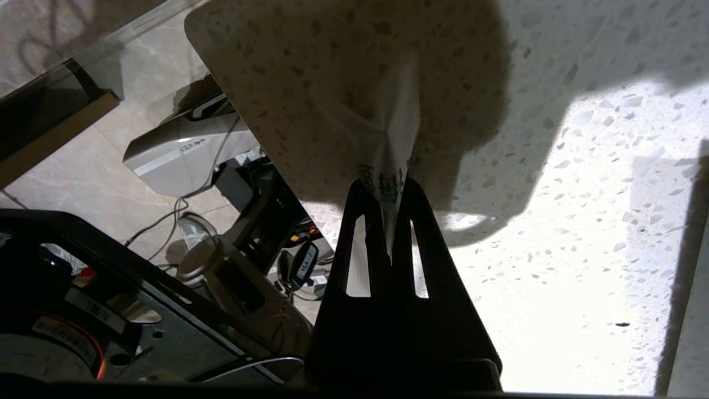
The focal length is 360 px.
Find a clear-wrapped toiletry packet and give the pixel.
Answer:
(401, 122)

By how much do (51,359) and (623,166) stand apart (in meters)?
0.269

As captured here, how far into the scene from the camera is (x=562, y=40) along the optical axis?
99 millimetres

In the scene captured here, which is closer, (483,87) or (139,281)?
(483,87)

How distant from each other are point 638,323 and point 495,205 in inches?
4.21

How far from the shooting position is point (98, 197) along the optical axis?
1322 millimetres

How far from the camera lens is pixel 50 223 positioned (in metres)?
0.194

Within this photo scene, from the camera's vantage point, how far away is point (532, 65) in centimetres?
10.4

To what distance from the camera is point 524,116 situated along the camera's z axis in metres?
0.114

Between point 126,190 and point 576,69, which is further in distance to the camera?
point 126,190

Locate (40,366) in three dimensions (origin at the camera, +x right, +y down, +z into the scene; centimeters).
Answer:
(-15.7, 8.0, 17.6)

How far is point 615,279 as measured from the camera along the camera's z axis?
6.07 inches

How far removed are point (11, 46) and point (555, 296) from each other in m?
0.516

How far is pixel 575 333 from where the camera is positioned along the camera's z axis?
0.184 m

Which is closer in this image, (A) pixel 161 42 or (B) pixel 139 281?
(B) pixel 139 281

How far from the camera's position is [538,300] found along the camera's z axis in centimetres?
16.9

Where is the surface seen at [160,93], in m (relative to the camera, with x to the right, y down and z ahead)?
(-0.573, -0.324, 1.042)

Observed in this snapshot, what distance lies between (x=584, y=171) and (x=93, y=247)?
0.250 meters
